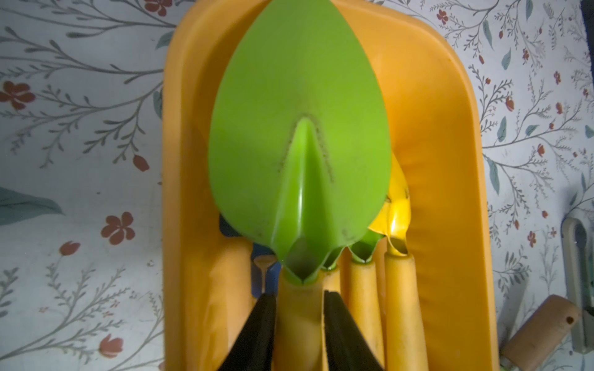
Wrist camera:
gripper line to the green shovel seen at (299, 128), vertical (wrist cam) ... 7.2 cm up
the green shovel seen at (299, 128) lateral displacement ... 0.1 cm to the right
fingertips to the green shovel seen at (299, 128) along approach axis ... 1.1 cm
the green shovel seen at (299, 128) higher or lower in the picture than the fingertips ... higher
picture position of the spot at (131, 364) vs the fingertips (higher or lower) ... lower
